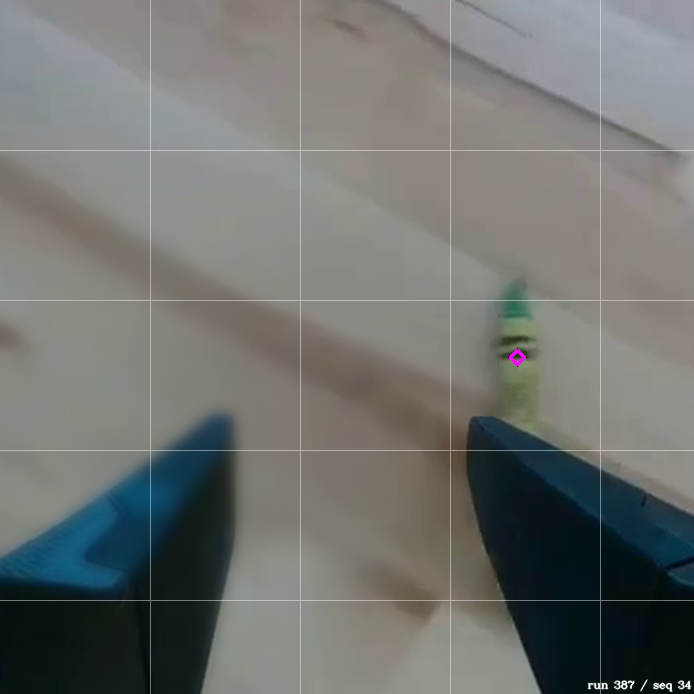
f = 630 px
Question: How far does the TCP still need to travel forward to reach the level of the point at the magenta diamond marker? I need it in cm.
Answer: 7.4

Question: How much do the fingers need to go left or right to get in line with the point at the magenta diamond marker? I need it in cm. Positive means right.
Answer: +5.0

